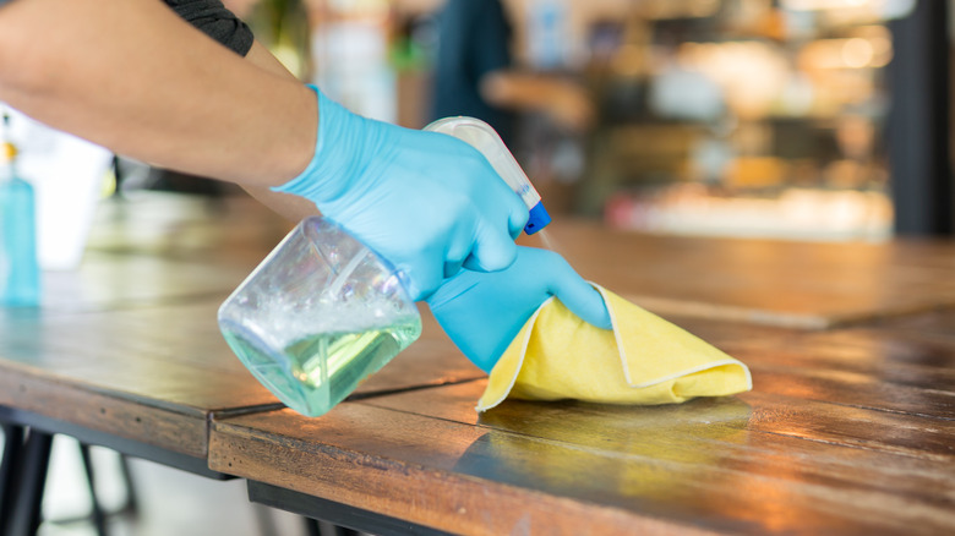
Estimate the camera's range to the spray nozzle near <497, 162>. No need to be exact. In camera coordinates, the spray nozzle near <497, 162> has a depth of 111 centimeters.
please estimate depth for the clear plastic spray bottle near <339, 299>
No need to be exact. The distance from the camera to the clear plastic spray bottle near <339, 299> is 100 centimeters.
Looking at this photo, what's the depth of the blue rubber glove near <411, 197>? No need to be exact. The blue rubber glove near <411, 197> has a depth from the camera of 104 centimeters.
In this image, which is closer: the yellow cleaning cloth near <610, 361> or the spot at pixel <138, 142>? Looking at the yellow cleaning cloth near <610, 361> and the spot at pixel <138, 142>, what sits nearer the lens is the spot at pixel <138, 142>.
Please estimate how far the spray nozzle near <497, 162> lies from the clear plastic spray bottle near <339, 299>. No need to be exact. In the real scene, the spray nozzle near <497, 162> and the clear plastic spray bottle near <339, 299> are separated by 18 centimeters, point to point.
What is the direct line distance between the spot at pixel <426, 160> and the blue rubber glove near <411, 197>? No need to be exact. The spot at pixel <426, 160> and the blue rubber glove near <411, 197> sit about 3 centimeters from each other.
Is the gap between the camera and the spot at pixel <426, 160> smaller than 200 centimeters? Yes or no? yes
